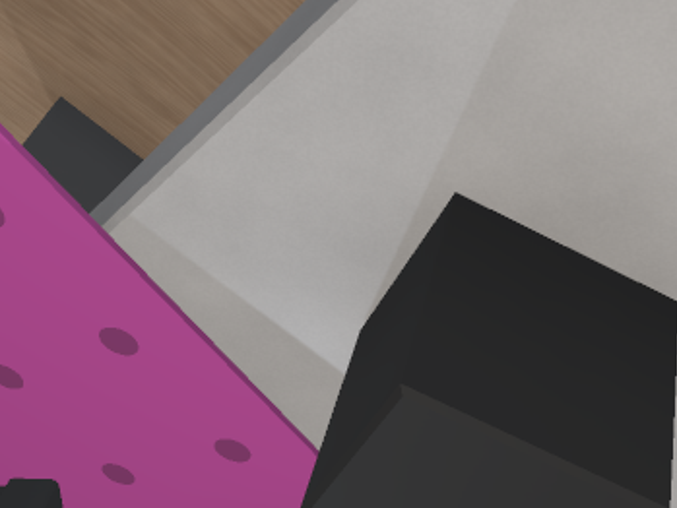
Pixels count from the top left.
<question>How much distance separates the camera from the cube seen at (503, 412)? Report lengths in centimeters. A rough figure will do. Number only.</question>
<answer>17</answer>
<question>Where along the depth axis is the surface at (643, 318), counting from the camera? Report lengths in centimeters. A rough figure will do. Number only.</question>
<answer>19</answer>
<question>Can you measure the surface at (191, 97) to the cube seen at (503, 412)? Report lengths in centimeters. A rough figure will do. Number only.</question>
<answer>98</answer>
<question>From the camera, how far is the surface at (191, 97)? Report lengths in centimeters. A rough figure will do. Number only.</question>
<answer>111</answer>
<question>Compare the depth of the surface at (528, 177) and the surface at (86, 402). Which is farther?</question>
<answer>surface at (86, 402)</answer>
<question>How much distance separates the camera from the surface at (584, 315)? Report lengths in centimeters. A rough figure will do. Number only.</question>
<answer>19</answer>
